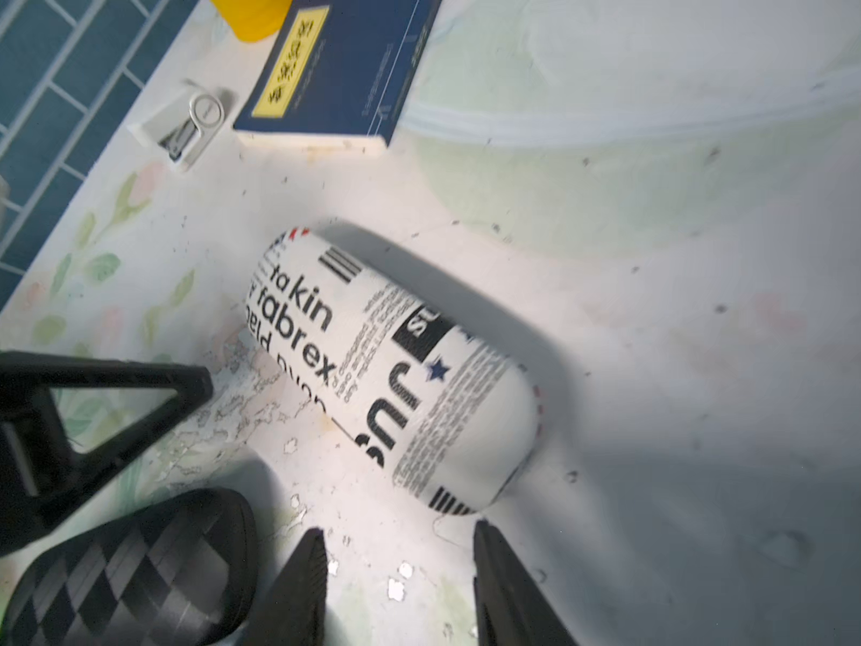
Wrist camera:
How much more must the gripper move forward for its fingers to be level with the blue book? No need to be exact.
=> 22 centimetres.
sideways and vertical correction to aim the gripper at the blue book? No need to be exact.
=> Left by 5 centimetres; up by 11 centimetres.
